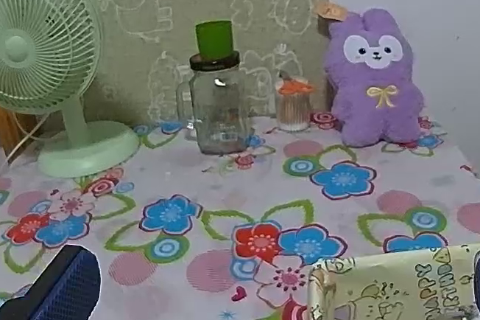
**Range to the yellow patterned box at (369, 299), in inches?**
11.4 inches

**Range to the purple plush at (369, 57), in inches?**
25.8 inches

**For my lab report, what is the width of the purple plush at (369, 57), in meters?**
0.119 meters

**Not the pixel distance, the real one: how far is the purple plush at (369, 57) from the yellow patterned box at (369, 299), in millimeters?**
429 millimeters

